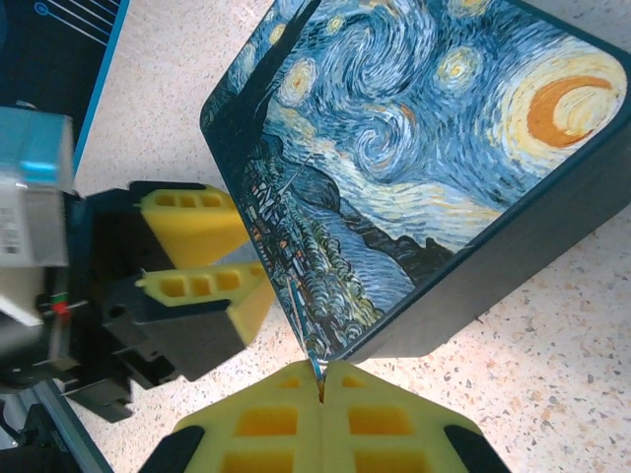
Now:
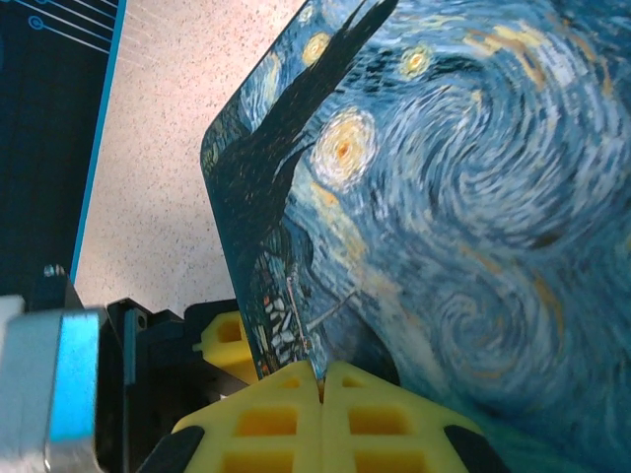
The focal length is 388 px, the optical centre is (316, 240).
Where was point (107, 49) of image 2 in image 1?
[106, 42]
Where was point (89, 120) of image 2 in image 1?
[81, 104]
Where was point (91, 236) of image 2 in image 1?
hidden
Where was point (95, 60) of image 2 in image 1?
[92, 49]
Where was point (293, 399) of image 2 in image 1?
on the gripper
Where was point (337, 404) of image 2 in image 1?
on the gripper
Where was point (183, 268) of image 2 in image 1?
hidden
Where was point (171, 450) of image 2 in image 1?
on the gripper
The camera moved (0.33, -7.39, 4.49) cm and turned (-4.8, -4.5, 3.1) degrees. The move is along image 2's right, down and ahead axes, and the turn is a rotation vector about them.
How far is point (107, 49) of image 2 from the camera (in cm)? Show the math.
In image 1: (106, 42)
Lens distortion: small
Corrected for the turn = (106, 42) rotated by (4.8, 4.5, -3.1) degrees = (124, 19)
Shift in y = 19 - 49 = -30 px
Pixels from centre = 19 - 240 = -221 px
Depth = (focal length * move down - pixels from centre * move ahead) / shift = (388 * (-7.39) - (-221) * 4.49) / (-30) = (-2867.32 - (-992.29)) / (-30) = -1875.03 / (-30) = 62.5 cm
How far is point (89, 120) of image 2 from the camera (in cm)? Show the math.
In image 1: (81, 104)
Lens distortion: small
Corrected for the turn = (81, 104) rotated by (4.8, 4.5, -3.1) degrees = (107, 85)
Shift in y = 85 - 120 = -35 px
Pixels from centre = 85 - 240 = -155 px
Depth = (focal length * move down - pixels from centre * move ahead) / shift = (388 * (-7.39) - (-155) * 4.49) / (-35) = (-2867.32 - (-695.95)) / (-35) = -2171.37 / (-35) = 62.0 cm
